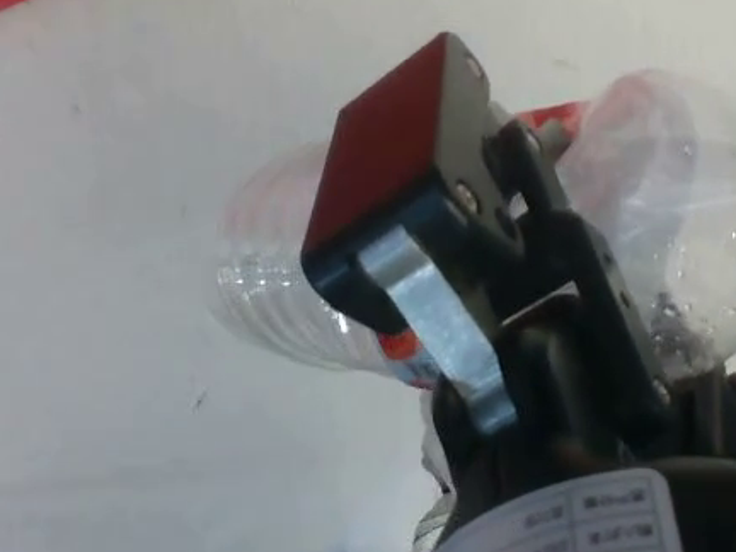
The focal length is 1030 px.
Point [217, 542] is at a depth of 85 cm.
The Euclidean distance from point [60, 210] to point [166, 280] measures 8 cm.
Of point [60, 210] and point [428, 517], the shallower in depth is point [60, 210].
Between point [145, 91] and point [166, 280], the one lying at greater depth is point [166, 280].
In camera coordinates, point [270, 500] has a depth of 82 cm.
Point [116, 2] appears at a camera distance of 51 cm.
